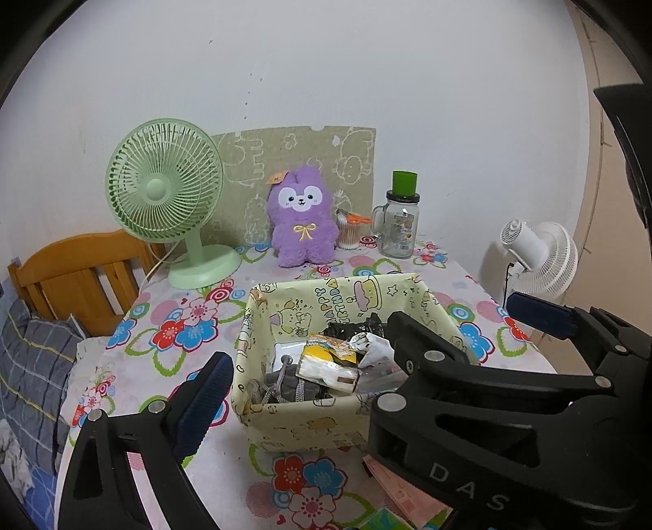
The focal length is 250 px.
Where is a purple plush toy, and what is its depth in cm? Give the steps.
Pixel: (304, 220)
Opposite edges: (269, 221), (333, 211)
Apparent size = sqrt((333 - 269)^2 + (221 - 211)^2) = 65 px
True size ≈ 13.5 cm
Depth = focal length * true size / apparent size = 250 * 13.5 / 65 = 51.9 cm
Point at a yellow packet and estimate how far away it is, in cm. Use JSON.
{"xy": [330, 359], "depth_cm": 19.3}
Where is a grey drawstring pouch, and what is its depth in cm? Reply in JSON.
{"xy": [285, 387], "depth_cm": 20.4}
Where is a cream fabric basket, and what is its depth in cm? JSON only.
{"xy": [326, 426], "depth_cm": 16.2}
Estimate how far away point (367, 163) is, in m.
0.552
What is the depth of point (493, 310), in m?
0.379
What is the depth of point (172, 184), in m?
0.303
